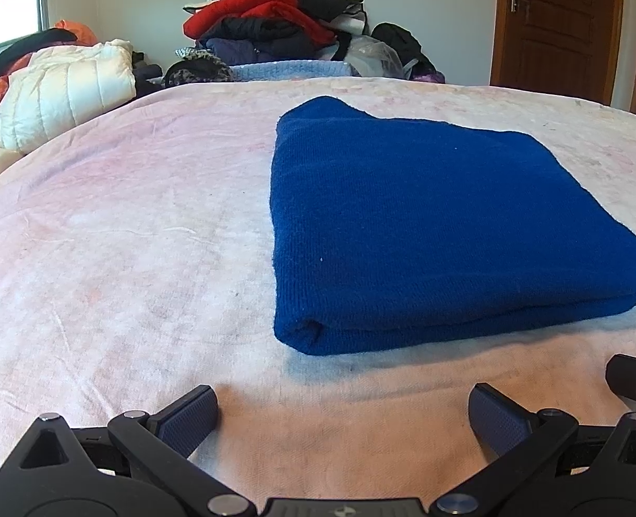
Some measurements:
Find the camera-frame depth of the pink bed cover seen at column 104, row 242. roughly 9.1 in
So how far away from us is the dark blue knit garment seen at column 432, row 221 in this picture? roughly 7.6 in
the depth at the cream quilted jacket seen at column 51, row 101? roughly 18.9 in
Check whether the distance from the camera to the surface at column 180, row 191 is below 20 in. yep
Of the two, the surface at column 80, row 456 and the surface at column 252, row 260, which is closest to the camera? the surface at column 80, row 456
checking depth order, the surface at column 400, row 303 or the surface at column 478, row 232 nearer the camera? the surface at column 400, row 303
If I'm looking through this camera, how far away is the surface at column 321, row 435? roughly 5.0 in
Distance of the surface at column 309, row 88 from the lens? roughly 22.8 in
